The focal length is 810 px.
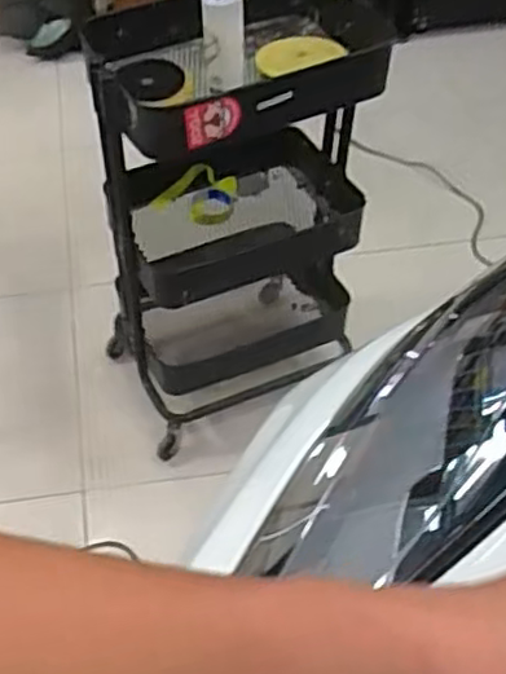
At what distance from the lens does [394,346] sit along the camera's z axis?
697 millimetres

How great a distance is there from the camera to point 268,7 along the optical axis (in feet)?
4.563

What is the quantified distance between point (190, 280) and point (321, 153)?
1.161ft

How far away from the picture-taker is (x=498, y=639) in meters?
0.251

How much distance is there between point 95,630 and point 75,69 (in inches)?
102.51

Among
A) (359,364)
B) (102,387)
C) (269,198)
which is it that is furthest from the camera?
(102,387)

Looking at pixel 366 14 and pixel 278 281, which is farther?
pixel 278 281

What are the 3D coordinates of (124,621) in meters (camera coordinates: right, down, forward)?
(-0.041, 0.092, 0.254)

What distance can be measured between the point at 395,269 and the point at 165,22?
3.337ft

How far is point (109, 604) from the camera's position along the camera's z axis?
25.6 cm

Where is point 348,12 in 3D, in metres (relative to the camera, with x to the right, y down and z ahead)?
(0.145, -0.508, 1.340)

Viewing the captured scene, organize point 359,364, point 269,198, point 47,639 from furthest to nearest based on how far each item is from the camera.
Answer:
point 269,198 → point 359,364 → point 47,639

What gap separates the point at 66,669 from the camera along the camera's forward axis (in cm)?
24.6

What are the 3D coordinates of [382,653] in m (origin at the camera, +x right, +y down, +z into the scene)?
(0.040, 0.099, 0.254)

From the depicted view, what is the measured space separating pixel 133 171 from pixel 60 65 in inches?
52.78

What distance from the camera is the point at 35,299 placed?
6.599 feet

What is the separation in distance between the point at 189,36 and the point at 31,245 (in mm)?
832

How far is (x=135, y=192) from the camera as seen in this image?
60.93 inches

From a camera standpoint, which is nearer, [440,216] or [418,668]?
[418,668]

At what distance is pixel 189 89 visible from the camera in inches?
51.16

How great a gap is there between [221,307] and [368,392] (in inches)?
48.71

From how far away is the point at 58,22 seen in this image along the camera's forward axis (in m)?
2.552

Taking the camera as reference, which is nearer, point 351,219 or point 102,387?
point 351,219
